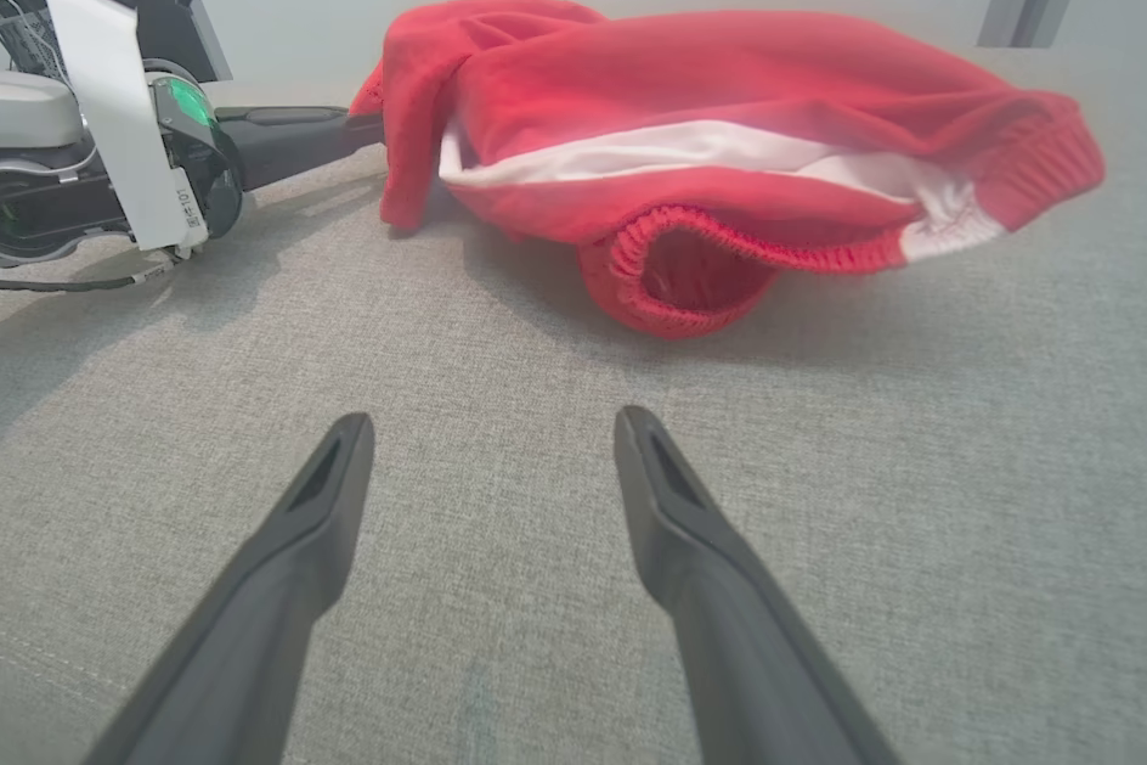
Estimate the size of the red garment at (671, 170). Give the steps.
True span ≈ 19.7 cm
Edge pixels: (389, 154), (1076, 194)
Span in pixels = √((1076 − 389)² + (194 − 154)²) = 688 px
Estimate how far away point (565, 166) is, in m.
0.165
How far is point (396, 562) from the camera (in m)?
0.166
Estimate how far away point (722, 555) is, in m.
0.073
